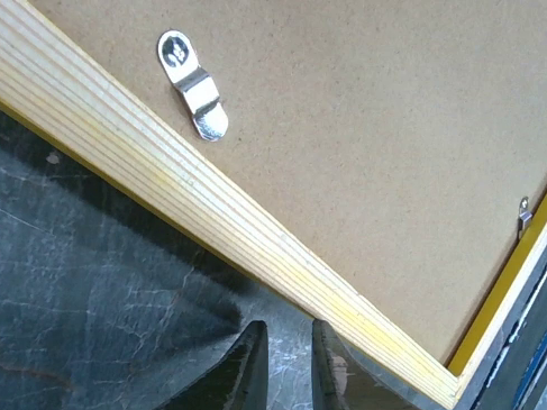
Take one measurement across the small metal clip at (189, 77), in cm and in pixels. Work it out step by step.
Physical size ≈ 2.4 cm
Opposite edges: (165, 32), (221, 136)
Apparent size = √((221 − 165)² + (136 − 32)²) = 118 px
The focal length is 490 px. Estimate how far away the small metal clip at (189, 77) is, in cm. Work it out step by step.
Depth = focal length × physical size / apparent size = 490 × 2.4 / 118 = 10.0 cm
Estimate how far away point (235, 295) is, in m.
0.146
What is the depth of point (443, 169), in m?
0.181
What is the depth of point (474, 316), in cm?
24.0
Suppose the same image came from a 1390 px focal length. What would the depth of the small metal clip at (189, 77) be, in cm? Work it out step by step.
Depth = focal length × physical size / apparent size = 1390 × 2.4 / 118 = 28.3 cm
